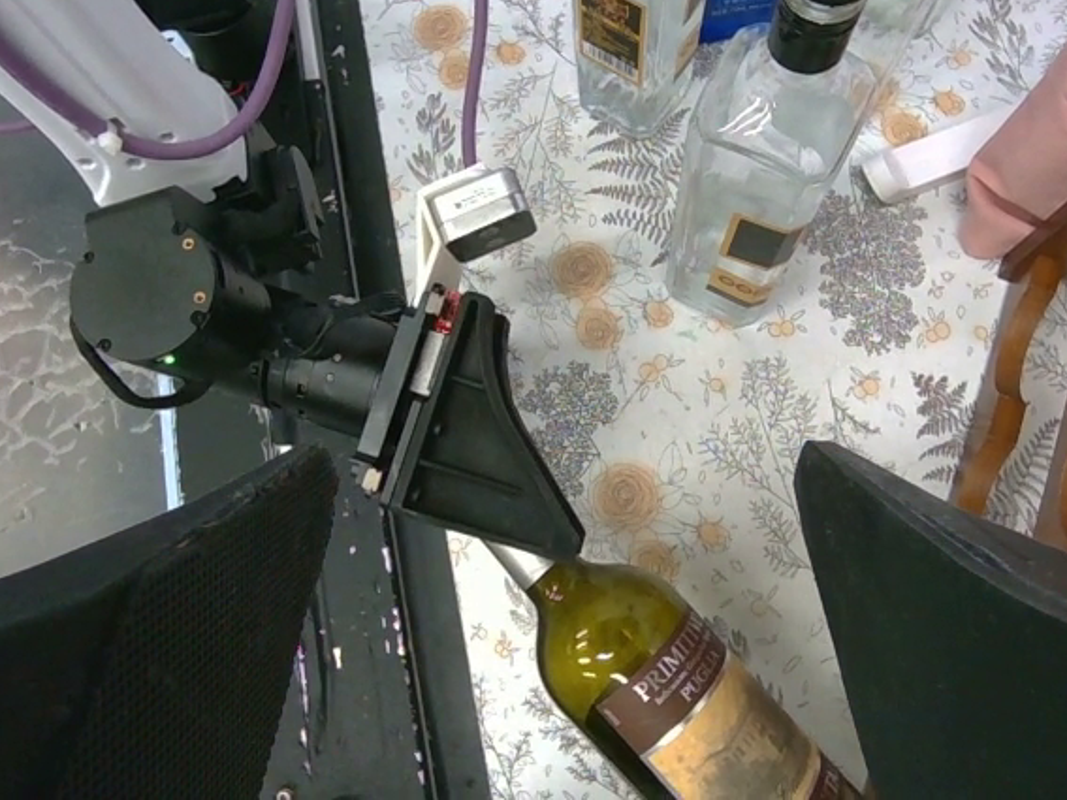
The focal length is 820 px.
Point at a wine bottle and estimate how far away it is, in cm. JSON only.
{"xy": [650, 686], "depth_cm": 32.9}
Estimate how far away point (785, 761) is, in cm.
33.1
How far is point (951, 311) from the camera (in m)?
0.510
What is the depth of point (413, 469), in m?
0.342
